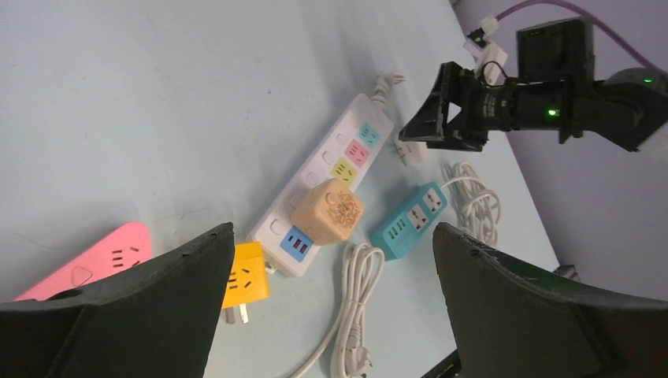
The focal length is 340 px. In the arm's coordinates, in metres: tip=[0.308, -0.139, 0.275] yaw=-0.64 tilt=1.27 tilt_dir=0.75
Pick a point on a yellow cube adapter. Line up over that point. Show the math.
Yellow cube adapter: at (246, 290)
Spot straight below the gripper: (211, 282)
Offset right in the image ≈ 0.025 m
Offset up in the image ≈ -0.011 m
Image right, in the arm's axes = (cos(yaw), sin(yaw)) = (cos(-0.64), sin(-0.64)) = (0.802, -0.597)
Image up, in the arm's axes = (-sin(yaw), cos(yaw)) = (0.597, 0.802)
Move = offset right × image right + offset up × image up = 0.025 × (0.802, -0.597) + (-0.011) × (0.597, 0.802) = (0.013, -0.024) m
Target = tip + move = (0.308, -0.139) + (0.013, -0.024) = (0.321, -0.163) m
Distance to move = √(0.013² + (-0.024)²) = 0.027 m
Already lined up (within 0.02 m)? 0.027 ≥ 0.02, so no
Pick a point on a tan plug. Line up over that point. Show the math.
Tan plug: at (330, 209)
Spot straight below the gripper: (211, 282)
Offset right in the image ≈ 0.102 m
Offset up in the image ≈ 0.076 m
Image right, in the arm's axes = (cos(yaw), sin(yaw)) = (cos(-0.64), sin(-0.64)) = (0.802, -0.597)
Image up, in the arm's axes = (-sin(yaw), cos(yaw)) = (0.597, 0.802)
Move = offset right × image right + offset up × image up = 0.102 × (0.802, -0.597) + 0.076 × (0.597, 0.802) = (0.127, 0.000) m
Target = tip + move = (0.308, -0.139) + (0.127, 0.000) = (0.435, -0.139) m
Distance to move = √(0.127² + 0.000²) = 0.127 m
Already lined up (within 0.02 m)? 0.127 ≥ 0.02, so no
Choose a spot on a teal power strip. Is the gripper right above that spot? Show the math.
Teal power strip: at (395, 236)
Spot straight below the gripper: (211, 282)
Offset right in the image ≈ 0.245 m
Offset up in the image ≈ 0.073 m
Image right, in the arm's axes = (cos(yaw), sin(yaw)) = (cos(-0.64), sin(-0.64)) = (0.802, -0.597)
Image up, in the arm's axes = (-sin(yaw), cos(yaw)) = (0.597, 0.802)
Move = offset right × image right + offset up × image up = 0.245 × (0.802, -0.597) + 0.073 × (0.597, 0.802) = (0.240, -0.088) m
Target = tip + move = (0.308, -0.139) + (0.240, -0.088) = (0.548, -0.227) m
Distance to move = √(0.240² + (-0.088)²) = 0.256 m
Lined up (within 0.02 m)? 0.256 ≥ 0.02, so no
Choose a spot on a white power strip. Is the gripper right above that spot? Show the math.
White power strip: at (342, 157)
Spot straight below the gripper: (211, 282)
Offset right in the image ≈ 0.153 m
Offset up in the image ≈ 0.175 m
Image right, in the arm's axes = (cos(yaw), sin(yaw)) = (cos(-0.64), sin(-0.64)) = (0.802, -0.597)
Image up, in the arm's axes = (-sin(yaw), cos(yaw)) = (0.597, 0.802)
Move = offset right × image right + offset up × image up = 0.153 × (0.802, -0.597) + 0.175 × (0.597, 0.802) = (0.227, 0.049) m
Target = tip + move = (0.308, -0.139) + (0.227, 0.049) = (0.535, -0.090) m
Distance to move = √(0.227² + 0.049²) = 0.232 m
Lined up (within 0.02 m)? 0.232 ≥ 0.02, so no
